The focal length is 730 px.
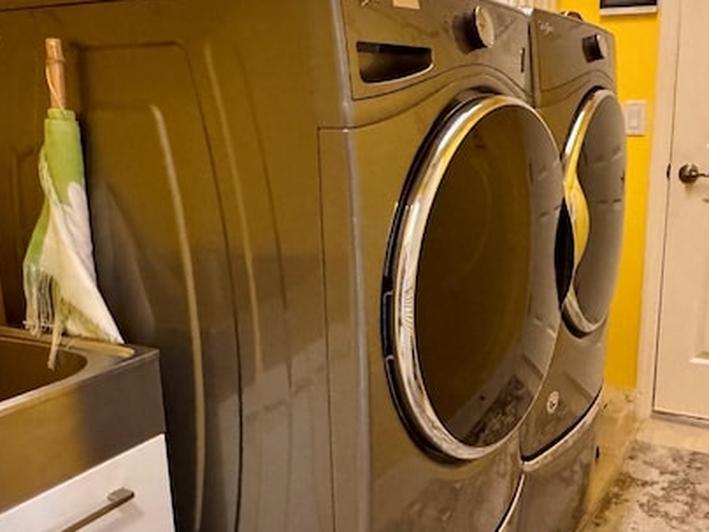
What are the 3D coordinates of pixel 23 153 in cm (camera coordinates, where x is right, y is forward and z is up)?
(-52, 124, 18)

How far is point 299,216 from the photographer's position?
95 centimetres

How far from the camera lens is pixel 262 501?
3.58 feet

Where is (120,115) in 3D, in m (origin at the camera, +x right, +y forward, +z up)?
(-0.33, 1.09, 0.21)

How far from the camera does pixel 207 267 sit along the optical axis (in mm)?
1055

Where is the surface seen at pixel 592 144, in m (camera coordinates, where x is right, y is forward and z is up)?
(0.58, 1.75, 0.30)

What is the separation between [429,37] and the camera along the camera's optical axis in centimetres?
102

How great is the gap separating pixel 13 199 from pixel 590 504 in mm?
1722

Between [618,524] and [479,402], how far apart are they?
1063mm

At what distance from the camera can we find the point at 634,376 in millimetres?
2764

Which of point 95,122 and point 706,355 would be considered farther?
point 706,355

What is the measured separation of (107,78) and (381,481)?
687mm

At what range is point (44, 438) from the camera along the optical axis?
88 cm

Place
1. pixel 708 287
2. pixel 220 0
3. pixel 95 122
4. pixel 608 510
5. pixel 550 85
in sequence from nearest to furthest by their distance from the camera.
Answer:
pixel 220 0, pixel 95 122, pixel 550 85, pixel 608 510, pixel 708 287

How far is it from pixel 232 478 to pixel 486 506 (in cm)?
48

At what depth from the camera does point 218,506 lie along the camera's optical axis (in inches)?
45.2

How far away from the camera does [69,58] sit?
1.12 meters

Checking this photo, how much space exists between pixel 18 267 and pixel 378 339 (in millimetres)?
704

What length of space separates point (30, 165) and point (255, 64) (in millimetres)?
496

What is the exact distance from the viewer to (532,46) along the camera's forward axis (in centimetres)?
142

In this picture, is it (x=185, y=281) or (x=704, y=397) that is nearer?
(x=185, y=281)

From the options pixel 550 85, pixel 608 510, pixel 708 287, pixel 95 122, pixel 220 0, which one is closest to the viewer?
pixel 220 0

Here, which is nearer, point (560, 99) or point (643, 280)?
point (560, 99)
